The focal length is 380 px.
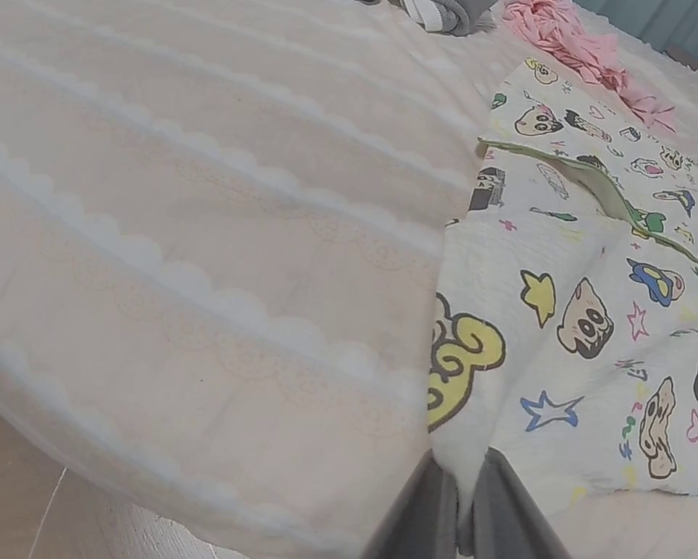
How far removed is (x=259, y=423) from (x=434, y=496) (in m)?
0.097

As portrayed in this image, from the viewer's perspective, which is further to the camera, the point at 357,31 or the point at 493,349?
the point at 357,31

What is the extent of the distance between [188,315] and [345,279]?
0.074 m

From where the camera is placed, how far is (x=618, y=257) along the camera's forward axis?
0.617 feet

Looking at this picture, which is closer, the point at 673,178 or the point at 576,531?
the point at 576,531

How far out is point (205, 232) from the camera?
19.1 cm

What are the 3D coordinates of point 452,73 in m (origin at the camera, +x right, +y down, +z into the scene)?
(0.092, -0.201, 0.325)

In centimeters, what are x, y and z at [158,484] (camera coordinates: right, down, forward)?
(-8.4, 8.4, 14.8)

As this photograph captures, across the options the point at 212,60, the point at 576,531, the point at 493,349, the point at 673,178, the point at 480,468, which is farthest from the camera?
the point at 673,178

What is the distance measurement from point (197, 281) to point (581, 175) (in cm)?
24.9

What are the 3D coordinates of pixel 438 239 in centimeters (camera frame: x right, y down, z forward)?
(4.9, -2.2, 20.5)

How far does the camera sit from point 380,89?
0.962ft

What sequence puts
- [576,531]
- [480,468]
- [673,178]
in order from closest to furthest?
1. [480,468]
2. [576,531]
3. [673,178]

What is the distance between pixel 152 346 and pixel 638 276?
26.2 centimetres

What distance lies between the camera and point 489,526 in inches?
2.38

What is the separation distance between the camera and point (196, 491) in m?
0.147

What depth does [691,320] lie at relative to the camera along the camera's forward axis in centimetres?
17.7

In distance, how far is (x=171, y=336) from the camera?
0.164 meters

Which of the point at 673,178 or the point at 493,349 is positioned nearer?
the point at 493,349

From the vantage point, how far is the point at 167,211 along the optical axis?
0.194 m

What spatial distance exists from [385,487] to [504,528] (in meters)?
0.093

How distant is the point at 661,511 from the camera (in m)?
0.133

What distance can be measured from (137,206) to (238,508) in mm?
152
